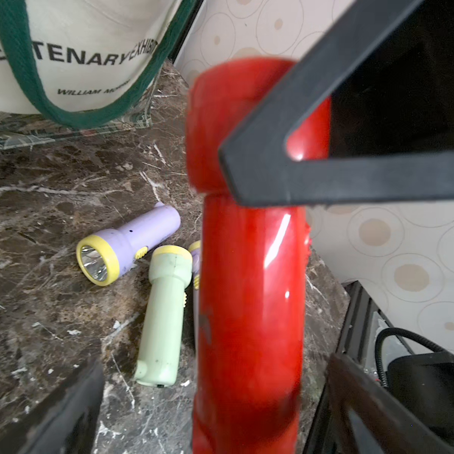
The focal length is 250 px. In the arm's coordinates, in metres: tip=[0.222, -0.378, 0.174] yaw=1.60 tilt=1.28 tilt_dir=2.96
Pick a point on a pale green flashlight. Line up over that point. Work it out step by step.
Pale green flashlight: pixel (171, 263)
Where the gripper would land: (214, 370)
Error right in the image ≈ 0.027 m (measured parallel to the ground, though from here the point appears left of the landing spot)
Error up in the image ≈ 0.123 m
Image right, in the arm's axes = (cos(yaw), sin(yaw)) = (cos(1.60), sin(1.60)) = (-0.029, 1.000)
Image up, in the arm's axes = (-sin(yaw), cos(yaw)) = (-1.000, -0.029)
Move = error right × image right + error up × image up = 0.027 × (-0.029, 1.000) + 0.123 × (-1.000, -0.029) = (-0.124, 0.023) m
Goal = tip + move = (0.222, -0.378) + (-0.124, 0.023) = (0.098, -0.355) m
Length of the move = √((-0.124)² + 0.023²) = 0.126 m
Already lined up (within 0.02 m)? 0.126 ≥ 0.02, so no
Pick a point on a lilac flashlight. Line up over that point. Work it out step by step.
Lilac flashlight: pixel (108, 252)
Where the gripper would land: (214, 370)
Error right in the image ≈ -0.035 m
Error up in the image ≈ 0.110 m
Image right, in the arm's axes = (cos(yaw), sin(yaw)) = (cos(1.60), sin(1.60)) = (-0.029, 1.000)
Image up, in the arm's axes = (-sin(yaw), cos(yaw)) = (-1.000, -0.029)
Move = error right × image right + error up × image up = -0.035 × (-0.029, 1.000) + 0.110 × (-1.000, -0.029) = (-0.109, -0.038) m
Goal = tip + move = (0.222, -0.378) + (-0.109, -0.038) = (0.113, -0.416) m
Length of the move = √((-0.109)² + (-0.038)²) = 0.115 m
Already lined up (within 0.02 m)? 0.115 ≥ 0.02, so no
